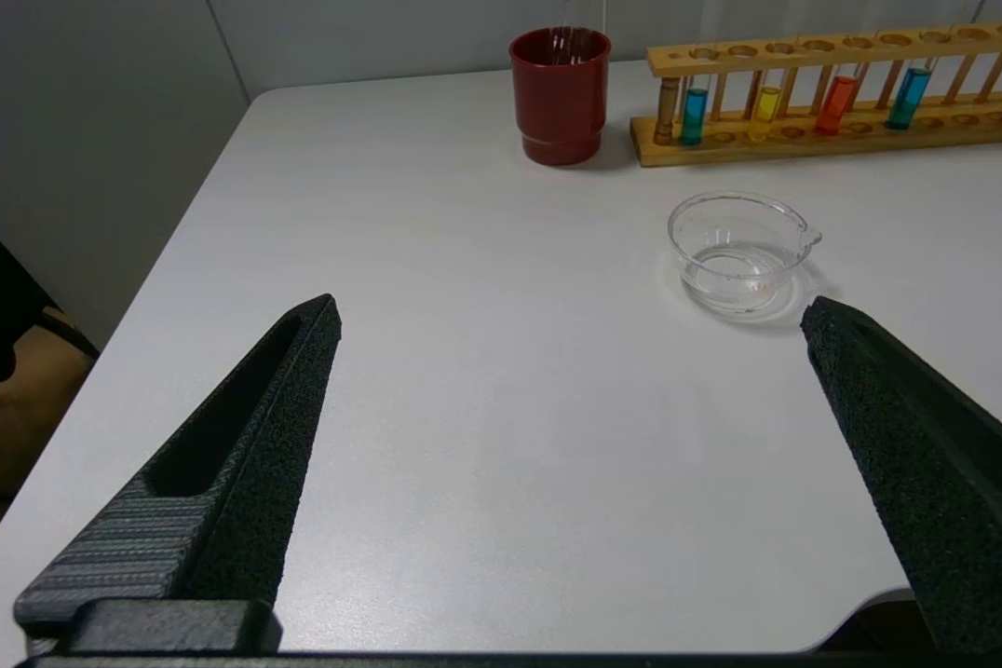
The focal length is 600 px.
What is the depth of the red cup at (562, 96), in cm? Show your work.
Physical size ~ 7.3 cm
Endpoints: (514, 96), (605, 96)
Size in the image = 605 - 514 = 91 px
Distance from the camera = focal length * physical size / size in the image = 600 * 7.3 / 91 = 48.1 cm
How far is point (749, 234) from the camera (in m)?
0.430
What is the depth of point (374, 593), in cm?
27.4
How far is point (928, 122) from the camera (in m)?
0.504
